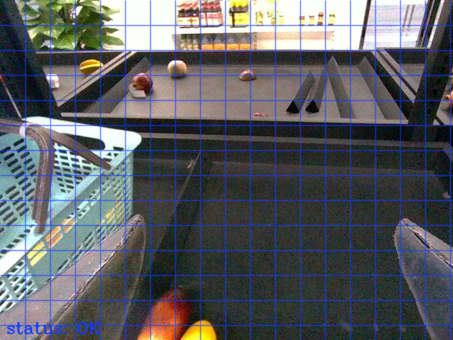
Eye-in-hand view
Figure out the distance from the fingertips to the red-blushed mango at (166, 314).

0.404 meters

